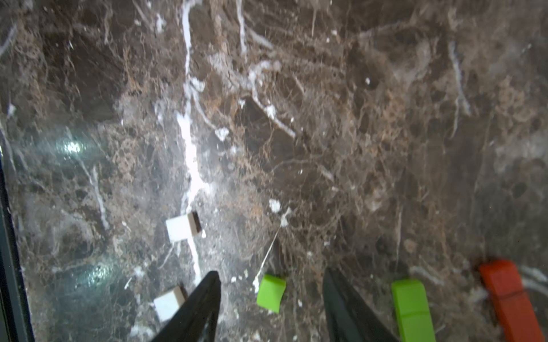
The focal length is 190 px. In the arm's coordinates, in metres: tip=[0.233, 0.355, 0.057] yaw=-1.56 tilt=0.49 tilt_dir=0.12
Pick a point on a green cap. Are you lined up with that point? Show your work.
Green cap: pixel (271, 292)
Going straight down, the gripper lands at: (278, 245)
Gap right in the image ≈ -0.004 m
Gap up in the image ≈ -0.029 m
Image right, in the arm's axes = (cos(yaw), sin(yaw)) = (cos(-1.56), sin(-1.56)) = (0.011, -1.000)
Image up, in the arm's axes = (-sin(yaw), cos(yaw)) = (1.000, 0.011)
Move = gap right × image right + gap up × image up = -0.004 × (0.011, -1.000) + (-0.029) × (1.000, 0.011) = (-0.029, 0.004) m
Target = tip + move = (0.233, 0.355) + (-0.029, 0.004) = (0.204, 0.359) m
Distance to move = √((-0.029)² + 0.004²) = 0.029 m
Lined up (within 0.02 m)? 0.029 ≥ 0.02, so no
